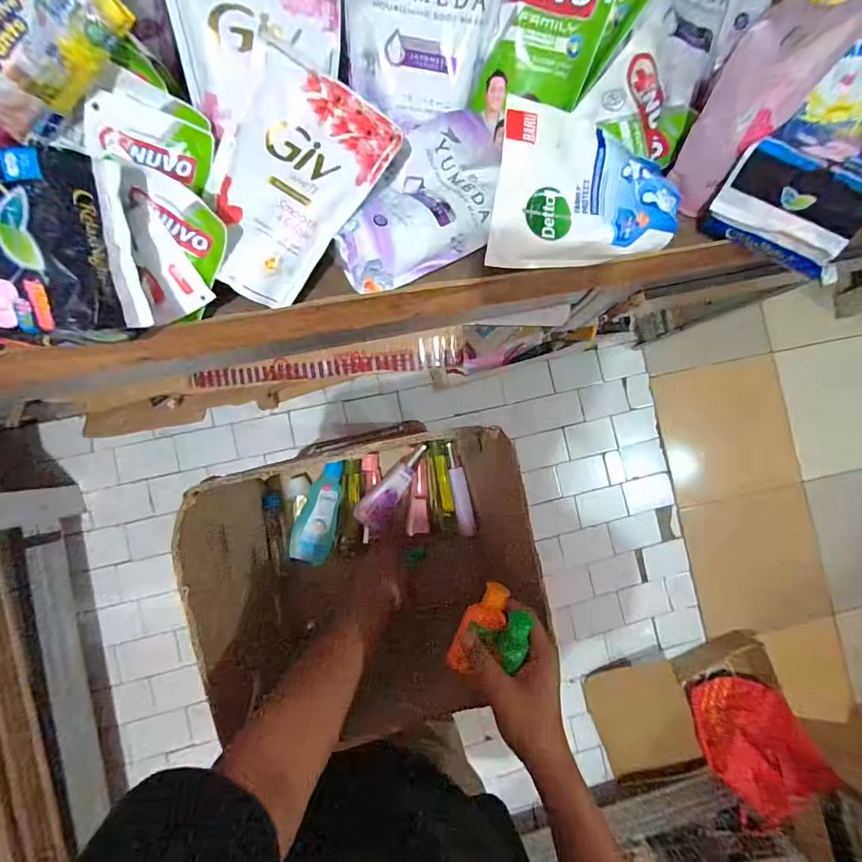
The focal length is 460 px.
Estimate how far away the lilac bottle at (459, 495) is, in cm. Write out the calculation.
Edges: (452, 442), (468, 536)
True size ≈ 16.0 cm
Size in the image = √((468 − 452)² + (536 − 442)²) = 95 px
Distance = focal length × true size ÷ size in the image = 460 × 16.0 ÷ 95 = 77.5 cm
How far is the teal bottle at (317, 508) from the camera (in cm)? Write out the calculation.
Edges: (330, 462), (307, 564)
True size ≈ 16.4 cm
Size in the image = √((330 − 307)² + (564 − 462)²) = 105 px
Distance = focal length × true size ÷ size in the image = 460 × 16.4 ÷ 105 = 71.8 cm
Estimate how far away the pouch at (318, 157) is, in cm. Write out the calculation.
Edges: (348, 88), (218, 281)
True size ≈ 20.9 cm
Size in the image = √((348 − 218)² + (281 − 88)²) = 233 px
Distance = focal length × true size ÷ size in the image = 460 × 20.9 ÷ 233 = 41.3 cm
